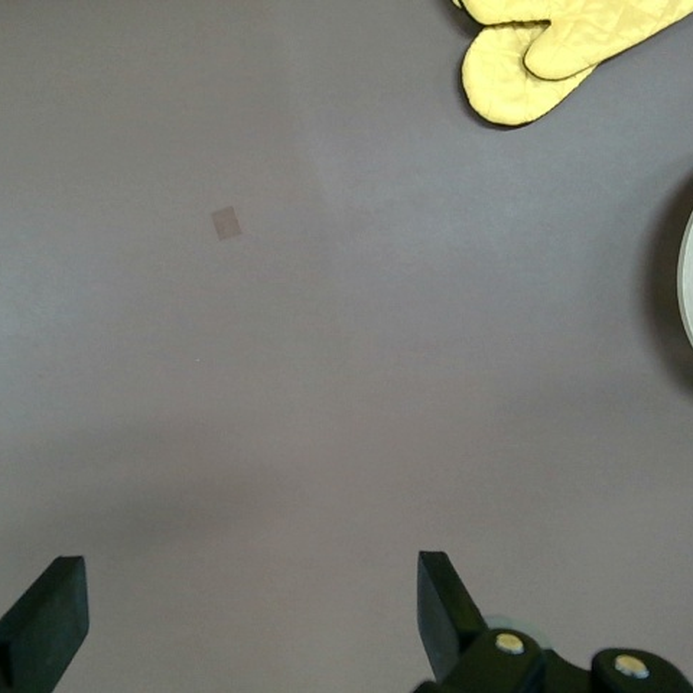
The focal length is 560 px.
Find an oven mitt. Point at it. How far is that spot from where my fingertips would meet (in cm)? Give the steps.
Where the fingertips would meet: at (255, 564), depth ≈ 16.4 cm
Oven mitt: at (506, 94), depth ≈ 53.4 cm
Forward = object depth - fingertip depth = 53.4 - 16.4 = 37.0 cm
Right of the fingertips ≈ 21.8 cm
Down from the fingertips ≈ -31.1 cm
Distance = √(forward² + right² + down²) = √(37.0² + 21.8² + (-31.1)²) = 53.0 cm
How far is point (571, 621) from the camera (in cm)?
60.2
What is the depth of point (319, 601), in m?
0.604
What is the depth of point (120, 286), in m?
0.573
